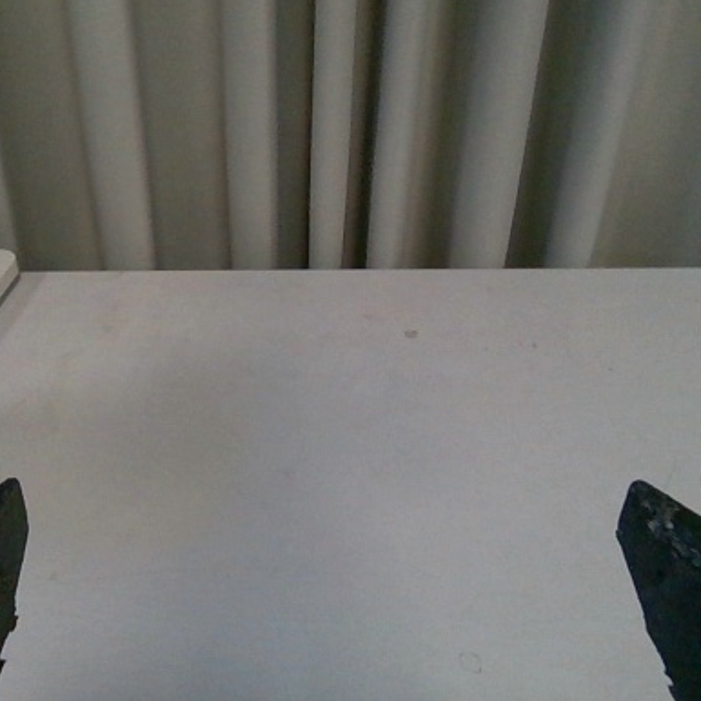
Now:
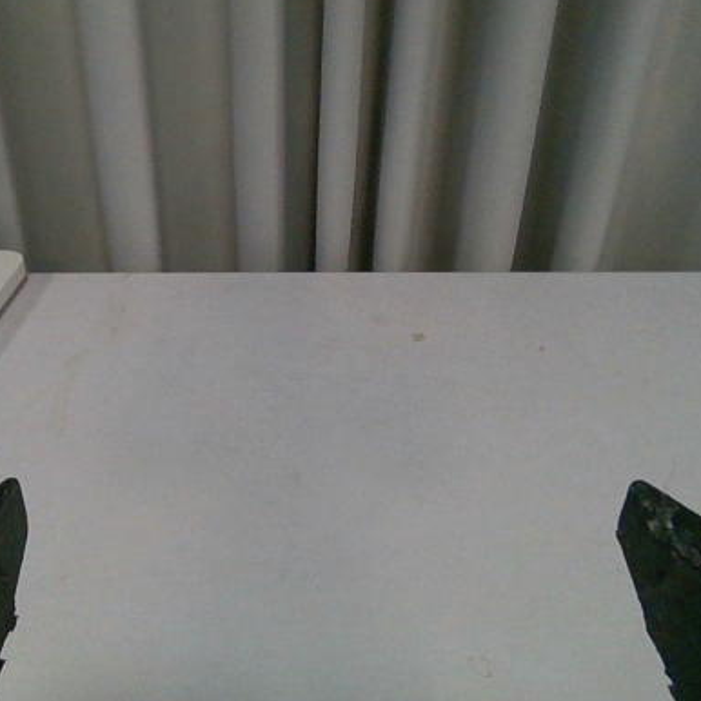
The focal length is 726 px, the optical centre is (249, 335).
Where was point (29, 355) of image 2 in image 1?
[22, 353]
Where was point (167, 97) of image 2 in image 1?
[160, 95]
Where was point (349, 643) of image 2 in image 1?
[341, 640]
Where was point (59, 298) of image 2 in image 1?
[51, 297]
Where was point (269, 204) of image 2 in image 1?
[262, 202]
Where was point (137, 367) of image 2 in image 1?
[129, 366]
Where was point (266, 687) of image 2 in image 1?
[257, 684]
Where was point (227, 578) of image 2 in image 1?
[219, 576]
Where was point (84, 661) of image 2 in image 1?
[75, 660]
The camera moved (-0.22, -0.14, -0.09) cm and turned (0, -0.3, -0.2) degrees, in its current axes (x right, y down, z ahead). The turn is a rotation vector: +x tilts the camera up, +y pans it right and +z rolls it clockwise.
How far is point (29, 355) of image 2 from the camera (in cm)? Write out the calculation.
Same point in image 1: (22, 353)
Lens distortion: small
Without the rotation = (22, 353) rotated by (0, 0.3, 0.2) degrees = (26, 352)
Parallax in x = 26 - 29 = -3 px, too small to triangulate
Depth by eye ~ 45.2 cm
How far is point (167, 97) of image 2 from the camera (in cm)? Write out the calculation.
Same point in image 1: (160, 95)
Lens distortion: small
Without the rotation = (160, 95) rotated by (0, 0.3, 0.2) degrees = (165, 95)
Parallax in x = 165 - 167 = -2 px, too small to triangulate
Depth by eye ~ 54.0 cm
